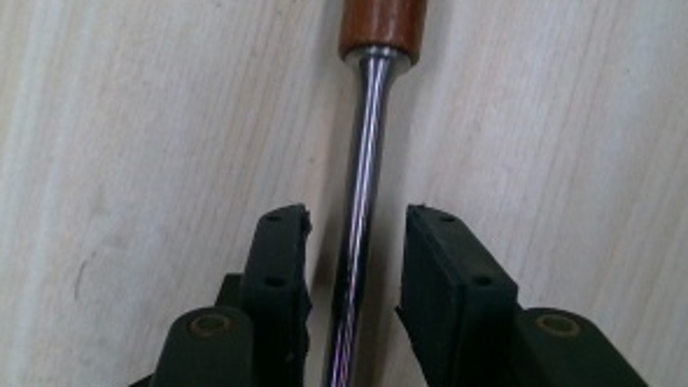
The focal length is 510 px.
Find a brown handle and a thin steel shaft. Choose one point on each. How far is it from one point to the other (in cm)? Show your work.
Brown handle: at (381, 19), depth ≈ 9.2 cm
Thin steel shaft: at (378, 61), depth ≈ 9.6 cm
Gap in the image plane ≈ 0.6 cm
Depth gap = 9.6 − 9.2 = 0.4 cm
Total distance = √(gap in the image plane² + depth gap²) = √(0.6² + 0.4²) = 0.7 cm
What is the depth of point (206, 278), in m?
0.122
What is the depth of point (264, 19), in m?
0.120
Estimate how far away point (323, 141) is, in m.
0.121
